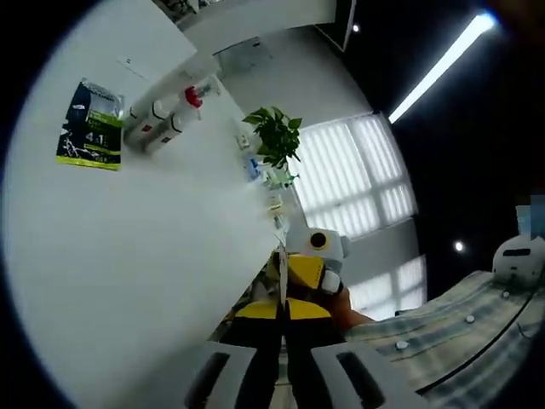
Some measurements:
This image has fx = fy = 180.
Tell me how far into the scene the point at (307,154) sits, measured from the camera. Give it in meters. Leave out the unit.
2.299
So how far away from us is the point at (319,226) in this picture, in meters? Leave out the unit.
2.318
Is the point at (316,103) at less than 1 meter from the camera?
no
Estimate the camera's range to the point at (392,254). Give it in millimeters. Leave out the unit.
2204
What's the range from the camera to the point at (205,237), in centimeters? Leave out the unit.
37.2
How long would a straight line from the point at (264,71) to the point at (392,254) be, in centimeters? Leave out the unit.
348.6
